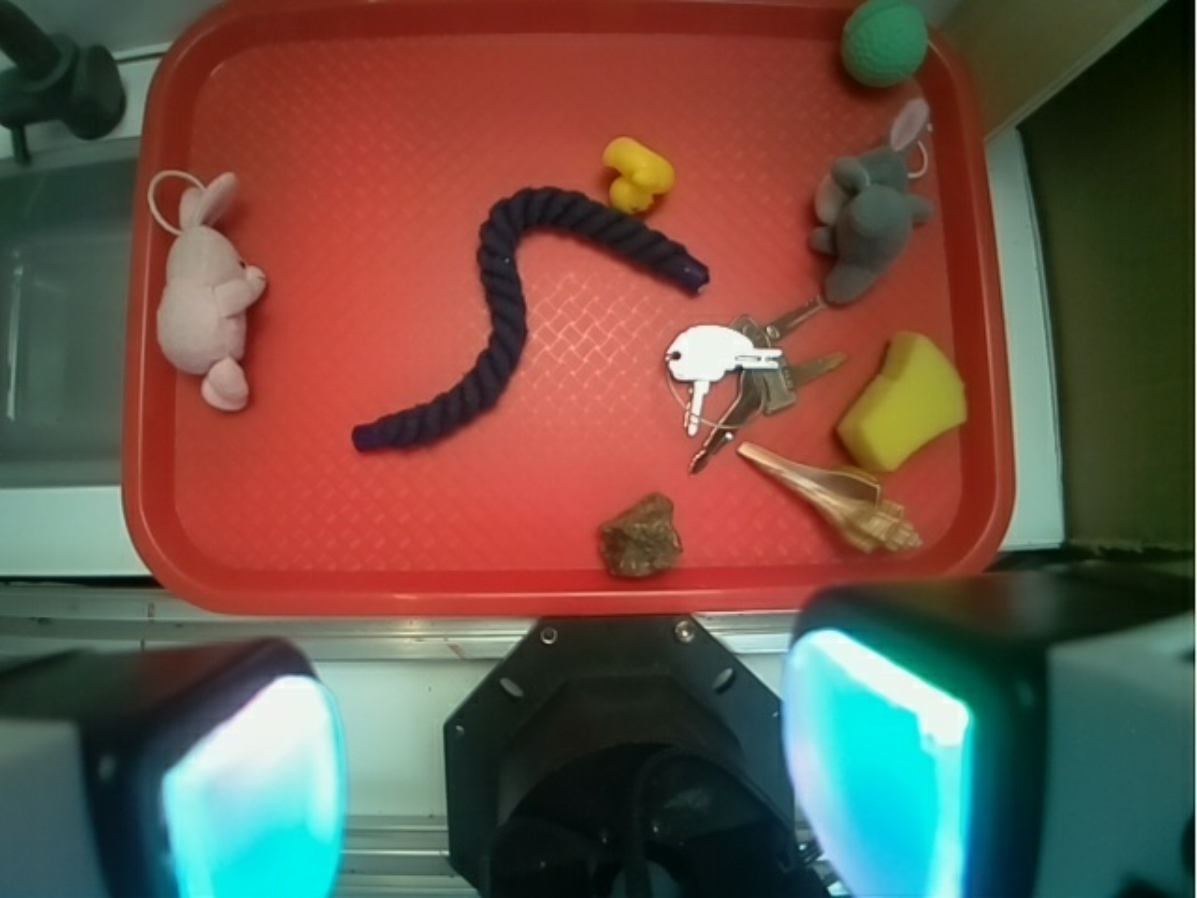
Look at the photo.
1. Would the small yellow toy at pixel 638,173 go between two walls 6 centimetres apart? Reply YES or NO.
YES
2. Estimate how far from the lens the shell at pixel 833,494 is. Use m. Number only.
0.275
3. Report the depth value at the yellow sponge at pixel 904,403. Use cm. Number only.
26.8
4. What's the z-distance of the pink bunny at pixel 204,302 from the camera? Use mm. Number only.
262
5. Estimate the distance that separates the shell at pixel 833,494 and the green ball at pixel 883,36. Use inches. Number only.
8.4
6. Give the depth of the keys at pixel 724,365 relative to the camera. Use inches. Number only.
11.1
